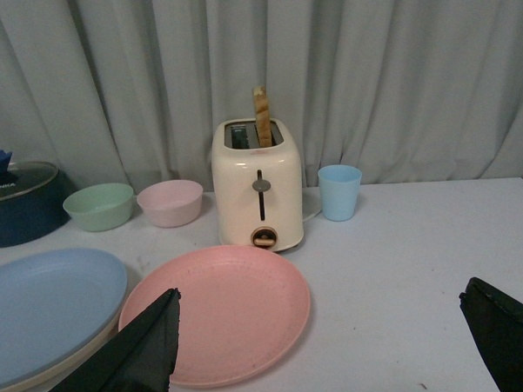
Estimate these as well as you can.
Operator question: how far should I jog the arm left/right and up/down to center on the pink plate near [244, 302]?
=> Left by 0.054 m / down by 0.265 m
remaining fingertip advance to the pink plate?
=> Around 0.265 m
